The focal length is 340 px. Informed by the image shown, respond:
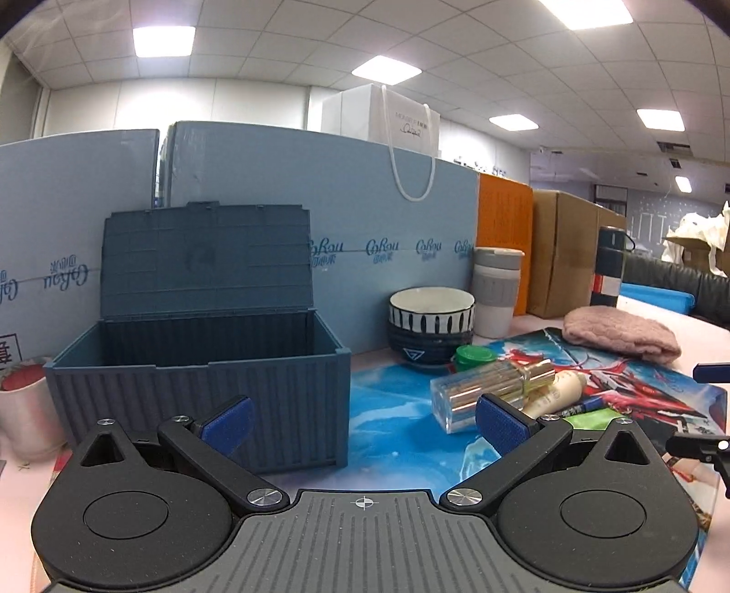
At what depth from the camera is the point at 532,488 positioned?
60 millimetres

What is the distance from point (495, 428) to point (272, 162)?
31.7cm

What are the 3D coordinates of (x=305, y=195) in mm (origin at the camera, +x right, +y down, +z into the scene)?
(-65, -129, 349)

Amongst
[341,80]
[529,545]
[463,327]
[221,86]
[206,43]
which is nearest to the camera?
[529,545]

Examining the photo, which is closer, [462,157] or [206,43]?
[206,43]

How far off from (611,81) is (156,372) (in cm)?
396.9

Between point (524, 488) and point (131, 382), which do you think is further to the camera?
point (131, 382)

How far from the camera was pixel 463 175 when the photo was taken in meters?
0.494

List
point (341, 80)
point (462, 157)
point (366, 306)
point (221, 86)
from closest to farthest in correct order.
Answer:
1. point (366, 306)
2. point (221, 86)
3. point (341, 80)
4. point (462, 157)

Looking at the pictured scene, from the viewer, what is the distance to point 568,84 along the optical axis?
2503 millimetres

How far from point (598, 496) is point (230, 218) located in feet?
1.045

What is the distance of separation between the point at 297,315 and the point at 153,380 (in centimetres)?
15.0

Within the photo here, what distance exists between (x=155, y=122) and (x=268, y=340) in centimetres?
394.8

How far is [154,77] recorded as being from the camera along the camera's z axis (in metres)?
2.566

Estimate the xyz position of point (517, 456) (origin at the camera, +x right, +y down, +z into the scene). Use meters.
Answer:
(0.039, 0.036, 0.076)

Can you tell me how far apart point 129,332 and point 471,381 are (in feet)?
1.020

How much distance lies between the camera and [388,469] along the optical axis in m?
0.236

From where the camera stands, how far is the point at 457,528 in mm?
52

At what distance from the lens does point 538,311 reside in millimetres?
679

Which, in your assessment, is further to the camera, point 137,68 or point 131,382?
point 137,68

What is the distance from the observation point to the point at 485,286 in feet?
1.708

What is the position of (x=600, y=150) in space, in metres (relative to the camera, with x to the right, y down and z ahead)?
(3.888, -2.732, 4.188)

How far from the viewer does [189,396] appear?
0.185m
